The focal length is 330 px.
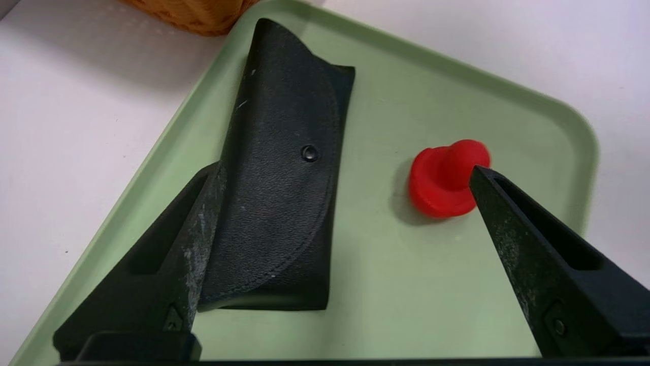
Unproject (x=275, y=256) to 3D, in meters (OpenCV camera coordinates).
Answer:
(-0.025, 0.036, 0.168)

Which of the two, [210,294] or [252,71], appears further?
[252,71]

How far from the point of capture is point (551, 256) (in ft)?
0.259

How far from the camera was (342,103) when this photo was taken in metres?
0.215

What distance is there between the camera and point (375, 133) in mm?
228

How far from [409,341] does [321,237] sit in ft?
0.261

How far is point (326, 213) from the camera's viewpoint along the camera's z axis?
18.9 centimetres

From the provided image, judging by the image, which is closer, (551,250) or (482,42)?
(551,250)

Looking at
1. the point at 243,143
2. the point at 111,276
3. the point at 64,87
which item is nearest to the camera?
the point at 111,276

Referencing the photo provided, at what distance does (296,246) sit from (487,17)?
24.5 centimetres

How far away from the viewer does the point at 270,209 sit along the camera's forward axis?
0.174m

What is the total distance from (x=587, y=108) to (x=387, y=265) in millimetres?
197

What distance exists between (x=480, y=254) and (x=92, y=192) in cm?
25.0

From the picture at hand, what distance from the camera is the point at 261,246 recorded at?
0.168m

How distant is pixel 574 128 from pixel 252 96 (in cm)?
22.5

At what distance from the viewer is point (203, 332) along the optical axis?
7.29 inches

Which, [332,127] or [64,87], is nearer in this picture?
[332,127]

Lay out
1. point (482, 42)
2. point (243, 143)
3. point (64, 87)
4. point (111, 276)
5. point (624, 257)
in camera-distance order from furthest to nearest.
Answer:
point (482, 42) → point (64, 87) → point (624, 257) → point (243, 143) → point (111, 276)

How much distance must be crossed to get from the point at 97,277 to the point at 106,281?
15.2 cm

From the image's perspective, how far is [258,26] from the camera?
0.209 metres

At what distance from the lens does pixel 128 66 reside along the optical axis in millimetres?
238

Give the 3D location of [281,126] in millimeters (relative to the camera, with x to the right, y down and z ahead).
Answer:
(-25, -34, 188)

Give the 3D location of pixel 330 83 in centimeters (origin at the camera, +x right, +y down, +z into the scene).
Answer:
(0.4, -6.4, 20.7)
